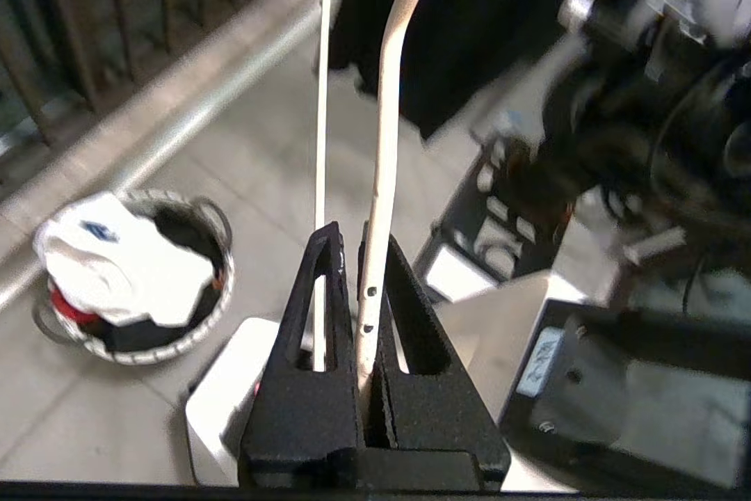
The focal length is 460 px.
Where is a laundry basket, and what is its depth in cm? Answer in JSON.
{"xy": [156, 355], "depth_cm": 89.9}
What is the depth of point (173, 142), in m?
1.310
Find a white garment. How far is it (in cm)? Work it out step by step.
Position in the image: (128, 271)
Edge pixels: (49, 220), (191, 316)
Size in pixels = √((191 − 49)² + (316 − 220)²) = 171 px
Real size ≈ 31.4 cm
Distance from the camera = focal length × real size / size in pixels = 460 × 31.4 / 171 = 84.5 cm
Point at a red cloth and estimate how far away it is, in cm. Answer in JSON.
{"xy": [66, 310], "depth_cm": 87.2}
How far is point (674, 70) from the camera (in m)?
0.371
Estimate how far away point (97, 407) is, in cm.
112.0
